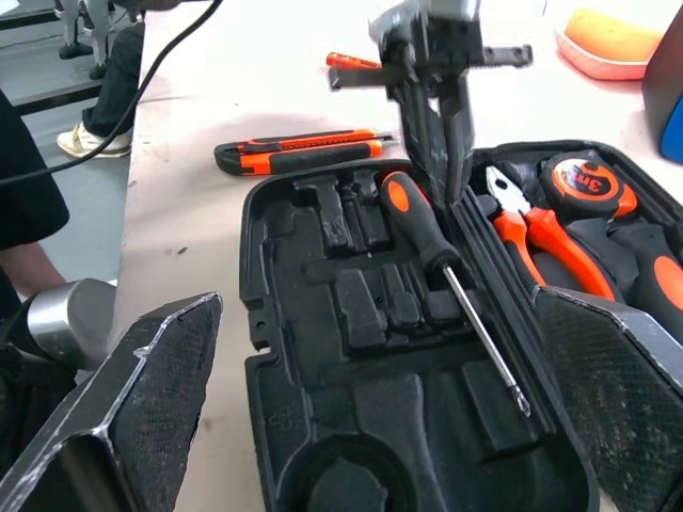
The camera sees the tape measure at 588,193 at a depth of 28.5 cm.
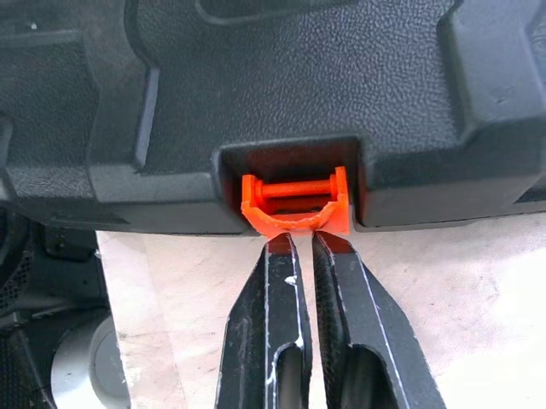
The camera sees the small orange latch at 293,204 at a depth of 9.7 cm.
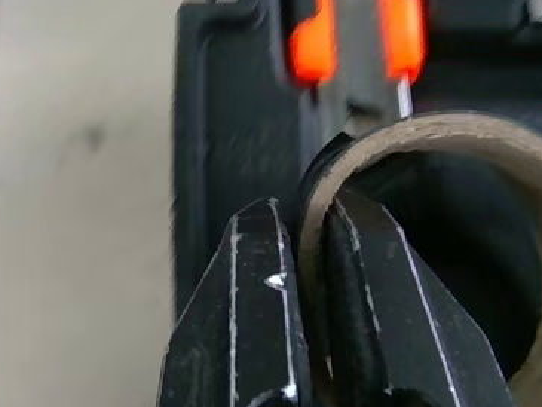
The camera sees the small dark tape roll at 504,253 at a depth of 10.8 cm.
